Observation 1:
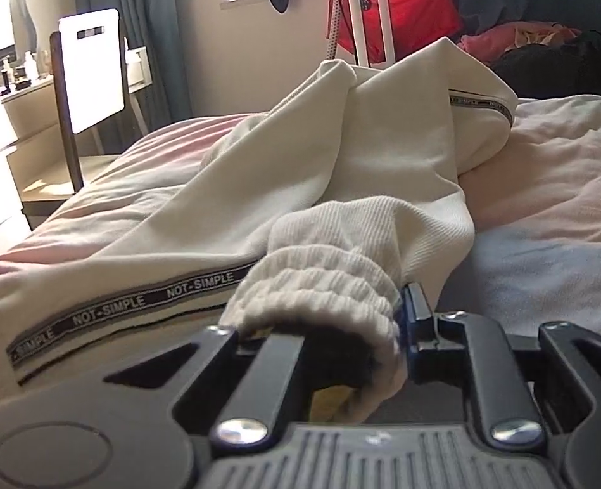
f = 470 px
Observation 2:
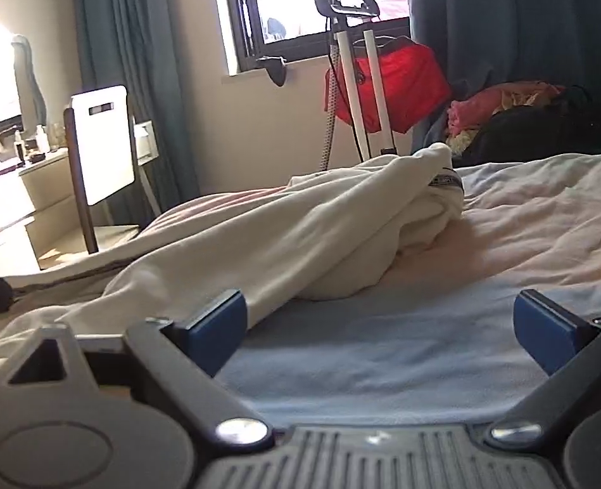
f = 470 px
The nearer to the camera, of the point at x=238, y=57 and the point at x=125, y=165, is the point at x=125, y=165.
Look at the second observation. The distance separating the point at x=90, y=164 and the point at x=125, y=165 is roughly 8.3 inches.
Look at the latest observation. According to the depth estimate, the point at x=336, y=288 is 19.6 inches from the camera.
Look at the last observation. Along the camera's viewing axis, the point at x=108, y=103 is 58.8 inches out.
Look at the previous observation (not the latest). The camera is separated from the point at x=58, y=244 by 19.0 inches.
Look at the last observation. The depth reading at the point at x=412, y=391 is 13.4 inches.
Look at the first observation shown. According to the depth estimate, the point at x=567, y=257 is 12.2 inches from the camera.
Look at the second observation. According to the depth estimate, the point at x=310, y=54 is 71.7 inches from the camera.
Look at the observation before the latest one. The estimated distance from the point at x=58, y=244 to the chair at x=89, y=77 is 42.5 inches.
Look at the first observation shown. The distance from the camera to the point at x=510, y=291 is 11.7 inches.
